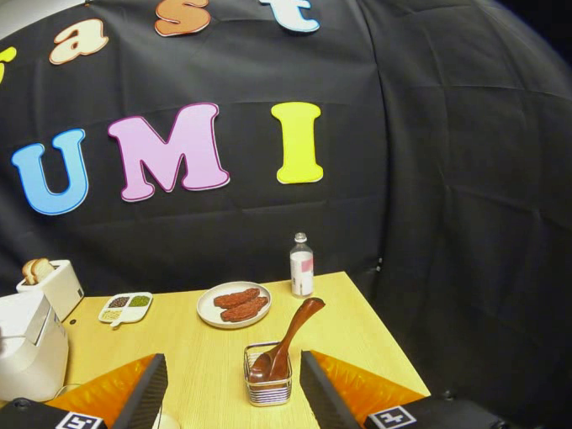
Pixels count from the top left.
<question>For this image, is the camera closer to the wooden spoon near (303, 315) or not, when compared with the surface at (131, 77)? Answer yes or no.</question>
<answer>Yes.</answer>
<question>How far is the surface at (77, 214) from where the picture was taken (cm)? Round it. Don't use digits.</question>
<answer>Seventy centimetres.</answer>
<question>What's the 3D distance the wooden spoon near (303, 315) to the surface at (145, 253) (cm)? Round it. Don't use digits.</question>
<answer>Sixty-four centimetres.</answer>
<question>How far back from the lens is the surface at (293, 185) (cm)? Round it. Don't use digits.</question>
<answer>Eighty-seven centimetres.</answer>
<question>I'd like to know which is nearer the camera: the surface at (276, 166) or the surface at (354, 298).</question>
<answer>The surface at (354, 298).</answer>
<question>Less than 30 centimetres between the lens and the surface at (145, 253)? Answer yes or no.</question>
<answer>No.</answer>
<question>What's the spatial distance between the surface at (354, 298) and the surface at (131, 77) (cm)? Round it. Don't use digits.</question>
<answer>One hundred centimetres.</answer>
